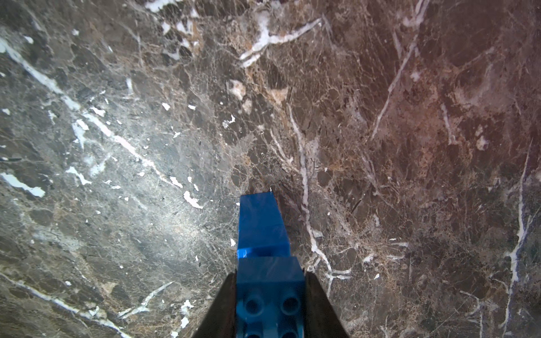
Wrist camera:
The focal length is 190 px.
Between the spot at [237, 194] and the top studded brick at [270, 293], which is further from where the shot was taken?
spot at [237, 194]
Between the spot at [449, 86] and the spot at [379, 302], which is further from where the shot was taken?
spot at [379, 302]
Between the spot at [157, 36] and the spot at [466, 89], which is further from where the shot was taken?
spot at [466, 89]
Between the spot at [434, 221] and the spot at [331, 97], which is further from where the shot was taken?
spot at [434, 221]
